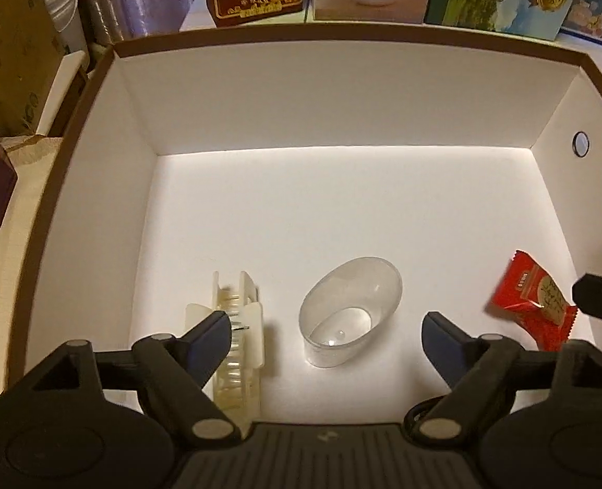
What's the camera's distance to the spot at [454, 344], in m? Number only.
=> 0.113
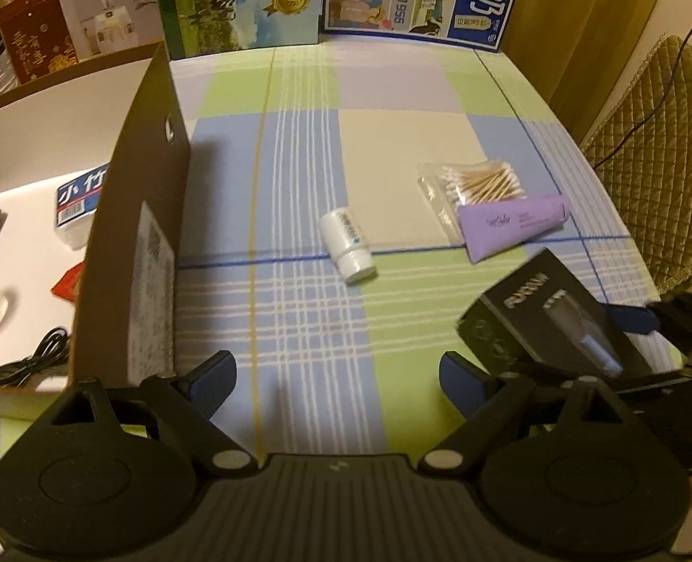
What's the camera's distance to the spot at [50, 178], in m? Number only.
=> 0.270
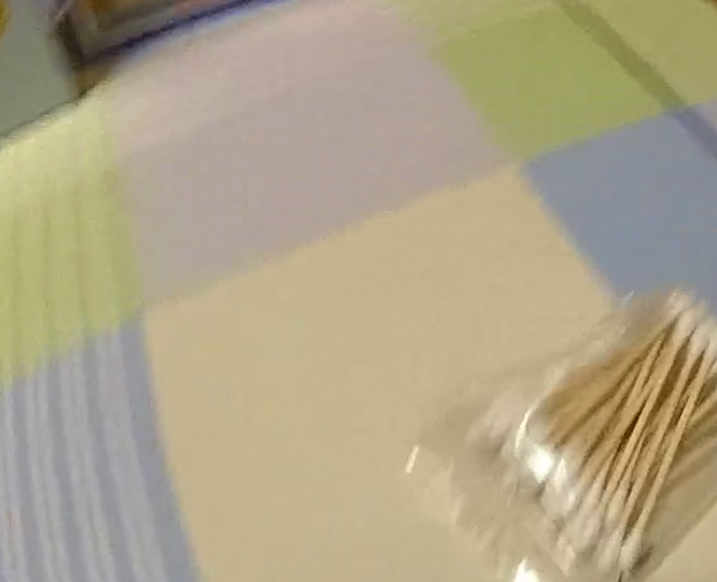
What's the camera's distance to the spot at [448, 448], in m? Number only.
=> 0.217
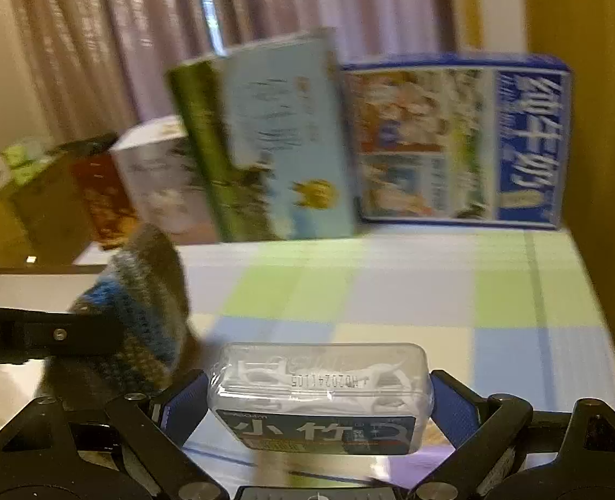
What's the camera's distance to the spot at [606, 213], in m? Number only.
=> 0.542
